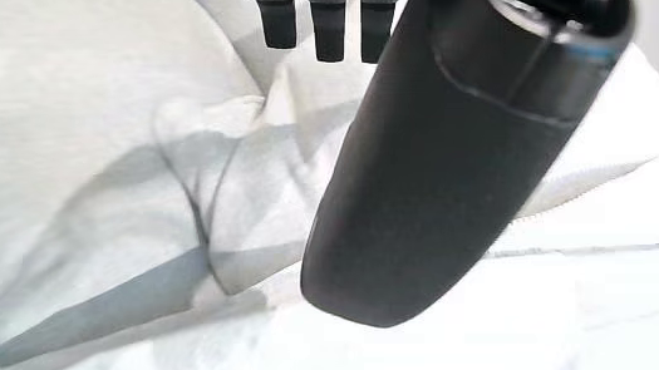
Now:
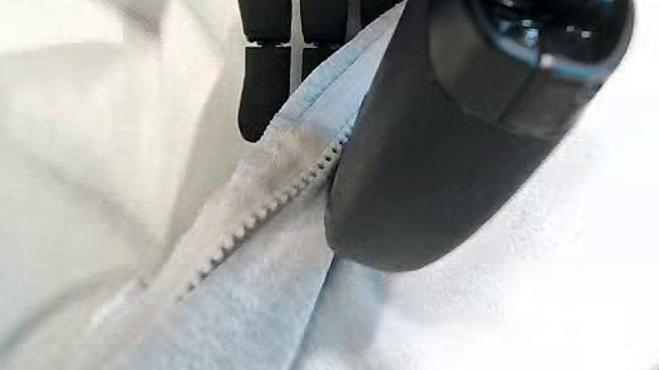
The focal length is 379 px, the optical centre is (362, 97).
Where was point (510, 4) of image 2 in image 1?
on the gripper
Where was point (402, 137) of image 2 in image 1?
on the gripper
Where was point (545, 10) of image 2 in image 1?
on the gripper
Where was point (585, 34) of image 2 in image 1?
on the gripper
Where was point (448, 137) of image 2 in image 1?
on the gripper
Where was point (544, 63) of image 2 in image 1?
on the gripper
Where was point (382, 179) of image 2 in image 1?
on the gripper
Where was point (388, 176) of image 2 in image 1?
on the gripper
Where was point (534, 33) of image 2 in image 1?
on the gripper
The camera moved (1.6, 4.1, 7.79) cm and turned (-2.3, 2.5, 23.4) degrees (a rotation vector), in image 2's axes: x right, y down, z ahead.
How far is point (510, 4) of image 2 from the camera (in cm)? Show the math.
Same point in image 1: it moves with the camera, so can't triangulate
Estimated depth ≈ 5.3 cm
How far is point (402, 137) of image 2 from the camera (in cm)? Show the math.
Same point in image 1: it moves with the camera, so can't triangulate
Estimated depth ≈ 6.8 cm
